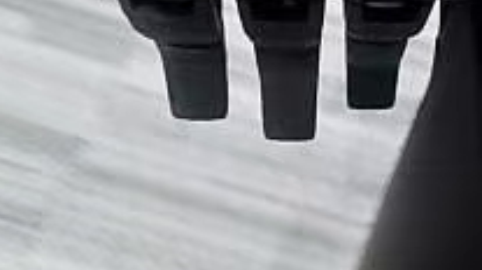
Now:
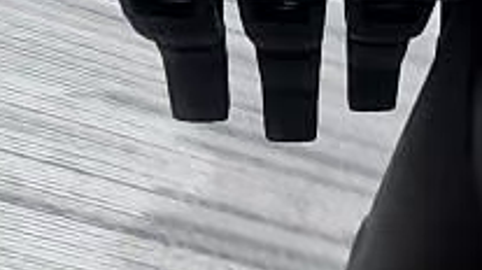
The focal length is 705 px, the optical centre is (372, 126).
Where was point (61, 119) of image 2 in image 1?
out of view
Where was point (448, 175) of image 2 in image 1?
on the gripper
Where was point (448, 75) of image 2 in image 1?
on the gripper
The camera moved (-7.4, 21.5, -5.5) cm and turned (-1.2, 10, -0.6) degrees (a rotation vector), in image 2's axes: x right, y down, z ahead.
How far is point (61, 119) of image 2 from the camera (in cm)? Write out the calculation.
Match in image 1: out of view, so can't triangulate
Depth ≈ 60.0 cm
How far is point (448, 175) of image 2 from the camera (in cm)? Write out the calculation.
Match in image 1: it moves with the camera, so can't triangulate
Depth ≈ 6.8 cm
